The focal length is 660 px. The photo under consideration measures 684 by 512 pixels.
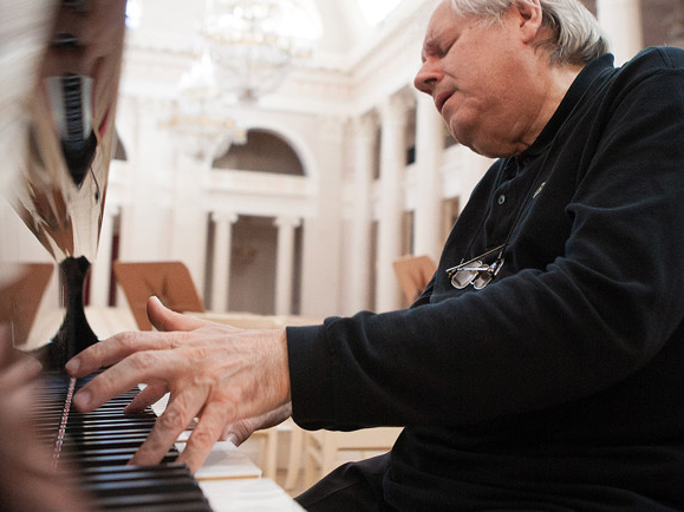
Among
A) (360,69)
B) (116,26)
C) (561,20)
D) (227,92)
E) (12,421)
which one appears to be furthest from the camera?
(360,69)

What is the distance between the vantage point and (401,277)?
581 centimetres

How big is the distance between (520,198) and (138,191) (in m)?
14.8

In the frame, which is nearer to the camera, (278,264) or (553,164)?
(553,164)

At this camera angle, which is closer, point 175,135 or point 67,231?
point 67,231

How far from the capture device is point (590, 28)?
1.26 meters

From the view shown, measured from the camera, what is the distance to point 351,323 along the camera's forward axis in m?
0.67

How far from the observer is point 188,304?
445 centimetres

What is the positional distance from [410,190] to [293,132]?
3590 mm

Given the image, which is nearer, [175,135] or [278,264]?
[175,135]

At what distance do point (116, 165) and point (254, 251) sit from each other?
19.6ft

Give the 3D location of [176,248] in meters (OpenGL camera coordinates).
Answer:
(-3.82, 0.18, -15.30)

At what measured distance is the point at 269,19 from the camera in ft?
28.7

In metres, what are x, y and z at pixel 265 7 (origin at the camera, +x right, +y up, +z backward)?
(-1.01, 3.29, -8.76)

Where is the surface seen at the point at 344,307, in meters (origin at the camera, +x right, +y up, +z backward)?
(0.06, -1.30, -16.83)

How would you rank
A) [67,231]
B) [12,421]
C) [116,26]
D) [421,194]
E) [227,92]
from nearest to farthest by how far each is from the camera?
[12,421], [116,26], [67,231], [227,92], [421,194]

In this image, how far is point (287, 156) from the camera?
18767 millimetres

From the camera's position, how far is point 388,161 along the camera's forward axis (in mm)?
14987

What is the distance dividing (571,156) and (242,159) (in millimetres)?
17878

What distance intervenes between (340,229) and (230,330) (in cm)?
1605

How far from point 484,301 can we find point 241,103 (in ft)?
29.5

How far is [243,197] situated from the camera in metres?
16.3

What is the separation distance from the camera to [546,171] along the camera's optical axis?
105 cm
